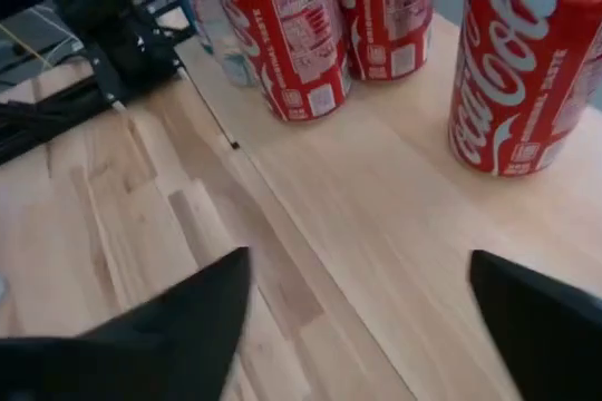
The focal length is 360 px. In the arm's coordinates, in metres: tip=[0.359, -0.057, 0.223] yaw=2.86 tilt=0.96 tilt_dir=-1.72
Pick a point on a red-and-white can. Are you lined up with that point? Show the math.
Red-and-white can: at (541, 45)
Spot straight below the gripper: (389, 330)
Offset right in the picture ~ 0.068 m
Offset up in the picture ~ 0.077 m
Picture right, in the arm's axes = (cos(yaw), sin(yaw)) = (cos(2.86), sin(2.86)) = (-0.961, 0.278)
Picture up, in the arm's axes = (-sin(yaw), cos(yaw)) = (-0.278, -0.961)
Move = offset right * picture right + offset up * picture up = 0.068 * (-0.961, 0.278) + 0.077 * (-0.278, -0.961) = (-0.087, -0.055) m
Goal = tip + move = (0.359, -0.057) + (-0.087, -0.055) = (0.272, -0.112) m
Distance to move = sqrt((-0.087)**2 + (-0.055)**2) = 0.103 m
Lined up (within 0.02 m)? 0.103 >= 0.02, so no
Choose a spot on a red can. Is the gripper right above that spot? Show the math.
Red can: at (387, 22)
Spot straight below the gripper: (389, 330)
Offset right in the picture ~ 0.016 m
Offset up in the picture ~ 0.165 m
Picture right, in the arm's axes = (cos(yaw), sin(yaw)) = (cos(2.86), sin(2.86)) = (-0.961, 0.278)
Picture up, in the arm's axes = (-sin(yaw), cos(yaw)) = (-0.278, -0.961)
Move = offset right * picture right + offset up * picture up = 0.016 * (-0.961, 0.278) + 0.165 * (-0.278, -0.961) = (-0.061, -0.154) m
Goal = tip + move = (0.359, -0.057) + (-0.061, -0.154) = (0.298, -0.211) m
Distance to move = sqrt((-0.061)**2 + (-0.154)**2) = 0.166 m
Lined up (within 0.02 m)? 0.166 >= 0.02, so no
